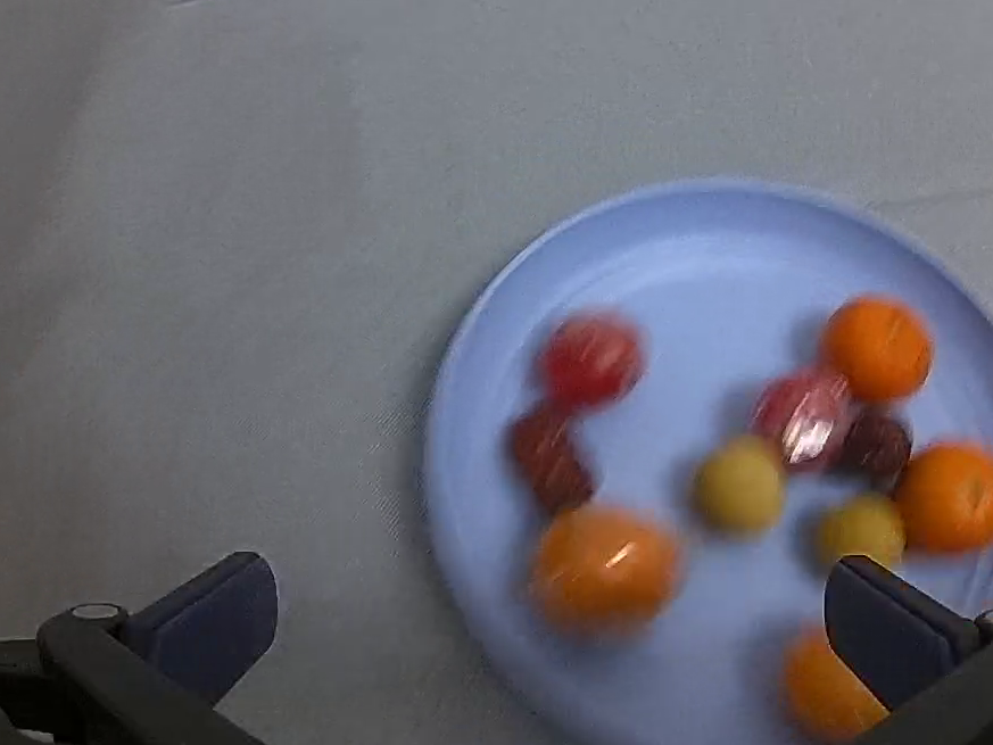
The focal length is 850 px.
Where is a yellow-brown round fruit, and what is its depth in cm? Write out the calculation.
Position in the image: (742, 479)
Edge pixels: (739, 437), (739, 534)
Apparent size = 534 − 437 = 97 px
Real size ≈ 2.8 cm
Depth = focal length × real size / apparent size = 850 × 2.8 / 97 = 24.5 cm
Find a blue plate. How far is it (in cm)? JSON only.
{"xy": [729, 273], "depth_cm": 28.7}
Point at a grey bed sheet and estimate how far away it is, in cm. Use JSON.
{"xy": [185, 248], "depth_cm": 29.3}
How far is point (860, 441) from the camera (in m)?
0.246
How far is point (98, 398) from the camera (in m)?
0.250
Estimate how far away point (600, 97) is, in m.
0.345
